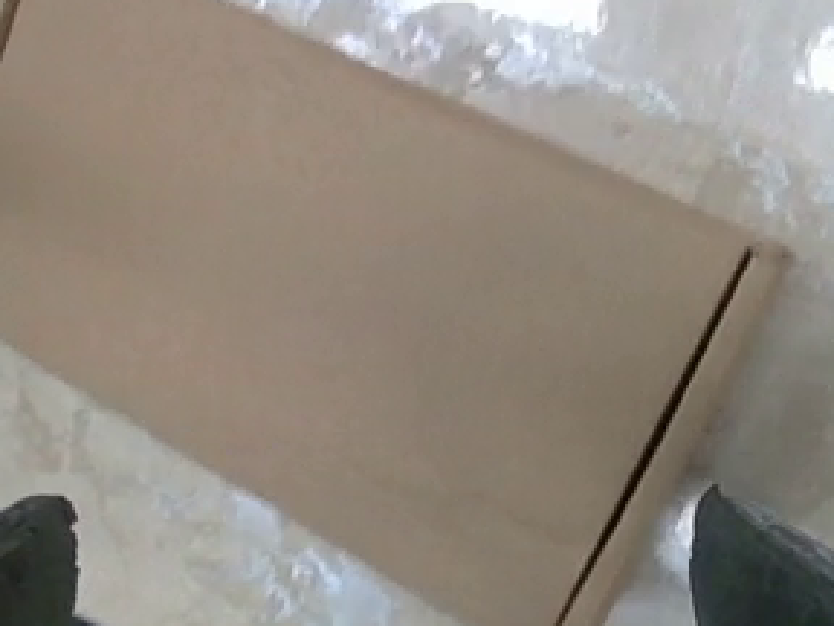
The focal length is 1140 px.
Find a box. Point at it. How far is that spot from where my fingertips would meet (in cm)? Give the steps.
Where the fingertips would meet: at (377, 517), depth ~ 14.9 cm
Box: at (453, 340), depth ~ 22.5 cm
Forward = object depth - fingertip depth = 22.5 - 14.9 = 7.6 cm
Right of the fingertips ~ 1.4 cm
Down from the fingertips ~ -2.6 cm
Total distance = sqrt(forward**2 + right**2 + down**2) = sqrt(7.6**2 + 1.4**2 + (-2.6)**2) = 8.2 cm
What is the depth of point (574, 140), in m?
0.263
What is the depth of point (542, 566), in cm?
22.3
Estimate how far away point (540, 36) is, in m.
0.264
